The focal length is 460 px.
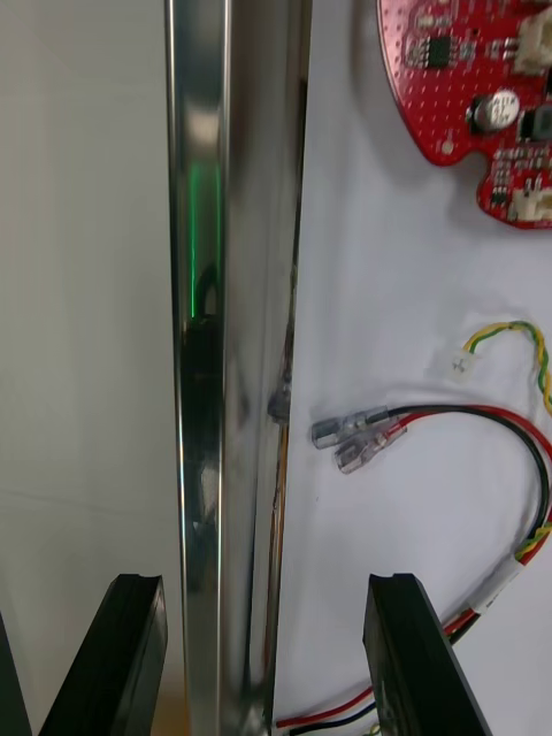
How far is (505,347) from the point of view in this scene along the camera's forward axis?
11.3cm

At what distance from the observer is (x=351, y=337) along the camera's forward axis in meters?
0.120

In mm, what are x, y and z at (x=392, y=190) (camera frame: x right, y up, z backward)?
(29, 41, -105)

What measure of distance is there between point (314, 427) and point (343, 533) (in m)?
0.039

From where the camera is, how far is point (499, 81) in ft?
0.276

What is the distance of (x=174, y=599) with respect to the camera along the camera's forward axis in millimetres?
172

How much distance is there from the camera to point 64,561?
0.176 meters

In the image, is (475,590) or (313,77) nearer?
(313,77)

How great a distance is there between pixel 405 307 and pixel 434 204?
2.5 cm

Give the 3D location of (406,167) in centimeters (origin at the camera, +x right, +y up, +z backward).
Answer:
(3.2, 4.6, -10.3)

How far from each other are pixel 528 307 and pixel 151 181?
9.8cm

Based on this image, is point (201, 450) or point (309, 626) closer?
point (201, 450)

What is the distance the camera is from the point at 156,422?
14.2 centimetres

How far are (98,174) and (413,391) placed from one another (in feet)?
0.328

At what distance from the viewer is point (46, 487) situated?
161 mm

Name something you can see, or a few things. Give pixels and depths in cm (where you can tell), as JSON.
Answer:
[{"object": "metal tray", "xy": [231, 231]}, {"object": "red circuit board", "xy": [461, 81], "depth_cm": 8.5}]

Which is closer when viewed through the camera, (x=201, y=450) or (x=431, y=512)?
(x=201, y=450)

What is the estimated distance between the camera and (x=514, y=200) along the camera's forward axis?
0.299 ft
